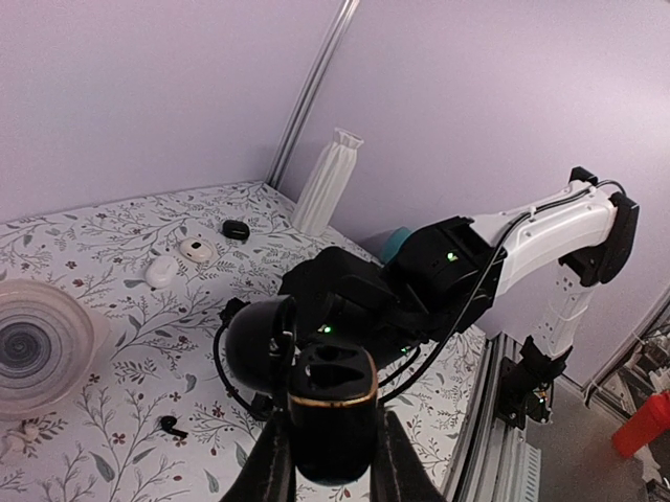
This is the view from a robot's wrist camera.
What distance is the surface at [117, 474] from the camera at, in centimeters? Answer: 23.8 cm.
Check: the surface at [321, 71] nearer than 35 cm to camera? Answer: No.
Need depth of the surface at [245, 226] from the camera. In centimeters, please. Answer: 67.6 cm.
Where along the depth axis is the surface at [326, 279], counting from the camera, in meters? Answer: 0.241 m.
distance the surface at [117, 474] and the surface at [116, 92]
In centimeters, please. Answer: 53.4 cm.
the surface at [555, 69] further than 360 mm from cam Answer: Yes.
